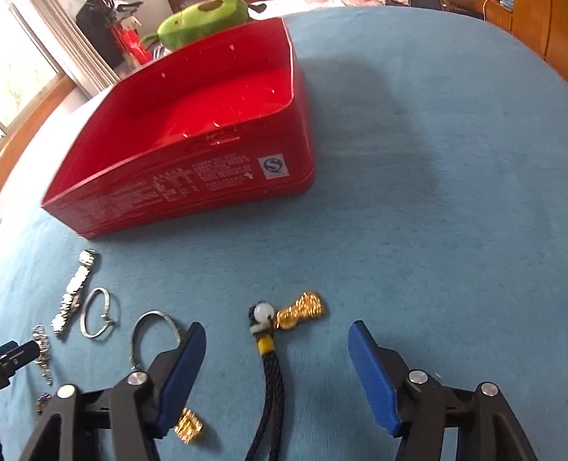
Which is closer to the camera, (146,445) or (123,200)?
(146,445)

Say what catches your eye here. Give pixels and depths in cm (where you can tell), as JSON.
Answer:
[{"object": "green plush toy", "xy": [208, 19]}, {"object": "small gold pendant", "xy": [189, 426], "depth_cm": 11.5}, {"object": "dark blue cord", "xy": [266, 411]}]

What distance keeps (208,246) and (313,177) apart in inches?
3.40

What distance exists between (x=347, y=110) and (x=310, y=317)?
17.9 cm

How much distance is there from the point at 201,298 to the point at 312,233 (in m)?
0.082

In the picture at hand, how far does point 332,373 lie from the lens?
121 mm

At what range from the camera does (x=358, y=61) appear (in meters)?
0.261

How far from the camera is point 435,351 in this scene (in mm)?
112

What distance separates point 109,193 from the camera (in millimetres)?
166

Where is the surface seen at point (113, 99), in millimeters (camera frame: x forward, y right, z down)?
(282, -234, -192)

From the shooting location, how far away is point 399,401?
6.2cm

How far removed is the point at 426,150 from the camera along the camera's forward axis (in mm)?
176

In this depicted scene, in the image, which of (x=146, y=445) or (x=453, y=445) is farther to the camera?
(x=453, y=445)

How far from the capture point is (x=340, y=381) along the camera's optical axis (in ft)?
0.385

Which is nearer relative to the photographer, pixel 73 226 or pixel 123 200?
pixel 123 200

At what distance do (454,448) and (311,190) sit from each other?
188 mm

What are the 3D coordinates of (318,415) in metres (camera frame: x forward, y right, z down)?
(0.110, 0.019, 0.094)

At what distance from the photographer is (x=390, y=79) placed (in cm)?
23.1
